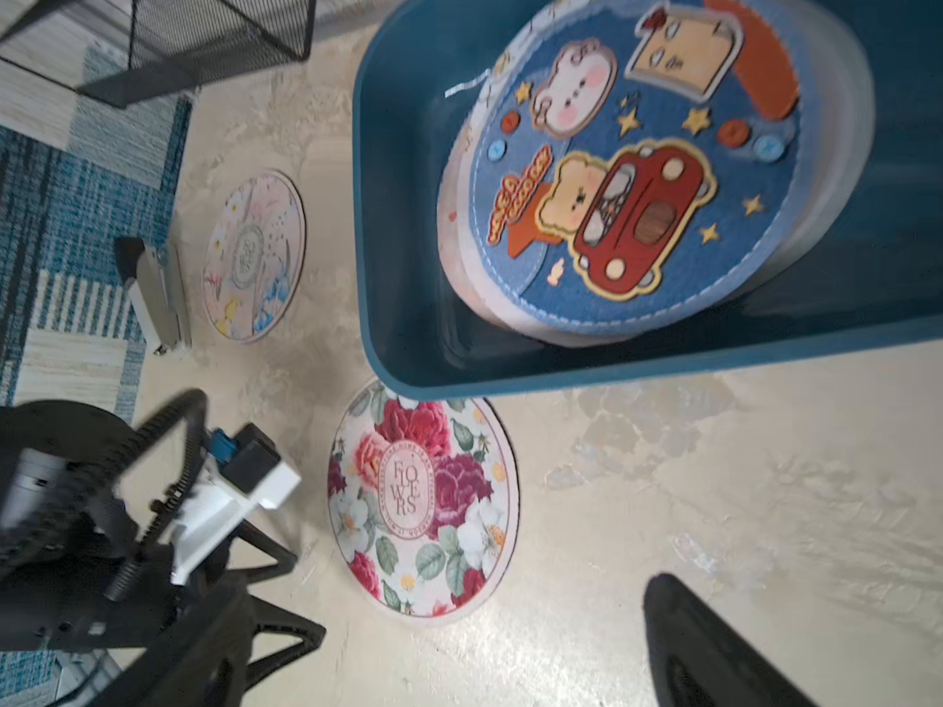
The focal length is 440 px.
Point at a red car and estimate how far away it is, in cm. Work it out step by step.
Position in the image: (659, 182)
Edge pixels: (598, 190), (678, 239)
Size in the image = sqrt((678 - 598)^2 + (239 - 190)^2) = 94 px
True size ≈ 4.9 cm
Distance = focal length * true size / size in the image = 440 * 4.9 / 94 = 22.9 cm
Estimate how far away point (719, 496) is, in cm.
23.7
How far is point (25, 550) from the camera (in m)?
0.22
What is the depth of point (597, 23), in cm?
26.1
